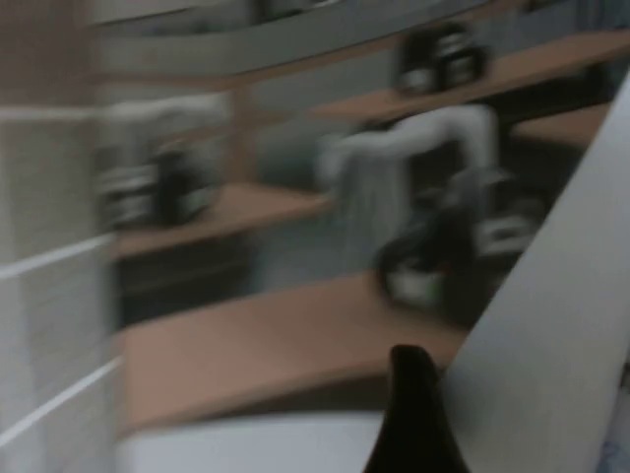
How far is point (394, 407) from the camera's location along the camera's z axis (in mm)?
88

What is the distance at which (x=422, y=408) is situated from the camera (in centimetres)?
8.7
